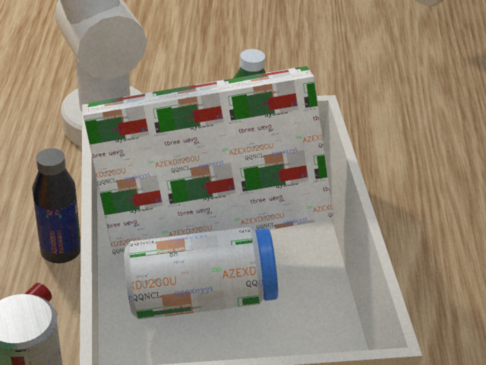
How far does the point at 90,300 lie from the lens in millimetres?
883

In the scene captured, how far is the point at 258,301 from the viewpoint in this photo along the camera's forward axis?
3.139 ft

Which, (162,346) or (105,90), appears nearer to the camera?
(162,346)

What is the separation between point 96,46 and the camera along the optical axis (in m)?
1.144

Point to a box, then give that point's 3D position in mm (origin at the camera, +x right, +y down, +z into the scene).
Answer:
(210, 157), at (-34, -26, 1005)

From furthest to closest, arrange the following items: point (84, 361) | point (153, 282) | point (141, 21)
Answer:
1. point (141, 21)
2. point (153, 282)
3. point (84, 361)

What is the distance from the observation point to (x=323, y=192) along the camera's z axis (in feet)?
3.358

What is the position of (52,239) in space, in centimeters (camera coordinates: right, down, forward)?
(-21.1, 6.3, 106.2)

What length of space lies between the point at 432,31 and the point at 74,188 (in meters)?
0.712

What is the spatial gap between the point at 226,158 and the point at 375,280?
199 millimetres

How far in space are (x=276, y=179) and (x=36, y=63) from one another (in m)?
0.531

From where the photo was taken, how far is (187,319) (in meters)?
1.025

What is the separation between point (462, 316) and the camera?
104.9 centimetres

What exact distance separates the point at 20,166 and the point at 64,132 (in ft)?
0.260

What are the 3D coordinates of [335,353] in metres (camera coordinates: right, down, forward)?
(0.082, 0.151, 0.847)

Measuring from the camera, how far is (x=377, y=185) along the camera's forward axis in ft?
3.982

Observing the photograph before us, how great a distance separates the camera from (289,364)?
2.743ft

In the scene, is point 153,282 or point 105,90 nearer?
point 153,282
